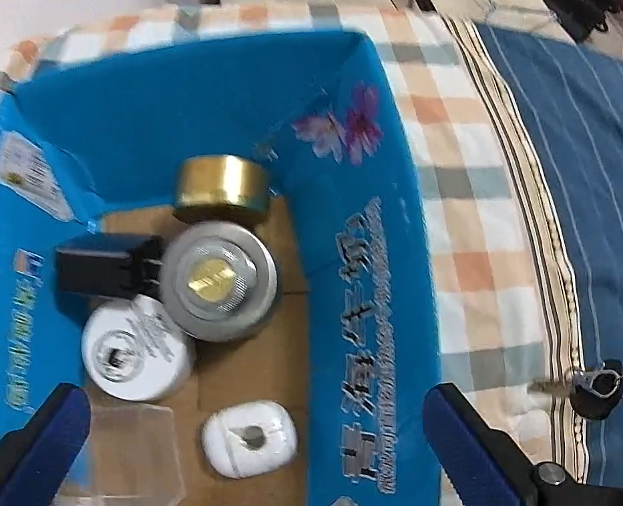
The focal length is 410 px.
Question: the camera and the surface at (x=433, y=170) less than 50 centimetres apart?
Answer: yep

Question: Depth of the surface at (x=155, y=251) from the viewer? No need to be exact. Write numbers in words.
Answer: twenty-four centimetres

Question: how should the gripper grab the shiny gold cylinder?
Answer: by its sides, gently

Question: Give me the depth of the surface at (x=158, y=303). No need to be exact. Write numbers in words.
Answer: twenty-two centimetres

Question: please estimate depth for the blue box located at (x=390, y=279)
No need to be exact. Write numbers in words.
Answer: eighteen centimetres

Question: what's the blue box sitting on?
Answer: a checked cloth

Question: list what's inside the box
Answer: A gold cylinder, a round silver item, a black block, a round white item with printing, a clear plastic piece and a small white item with a dark spot.

